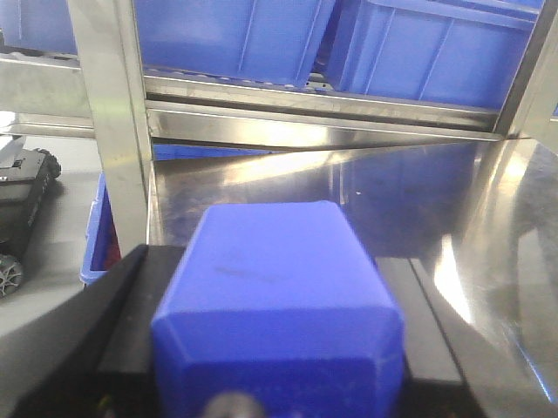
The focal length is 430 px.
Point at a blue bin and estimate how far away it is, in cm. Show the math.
Location: (277, 311)
Edges: (158, 309), (399, 309)
Apparent size = 399 - 158 = 241 px
Real size ≈ 4.0 cm
Depth = focal length * real size / apparent size = 430 * 4.0 / 241 = 7.1 cm
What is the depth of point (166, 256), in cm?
10.9
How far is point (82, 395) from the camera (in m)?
0.070
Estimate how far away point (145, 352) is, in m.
0.079
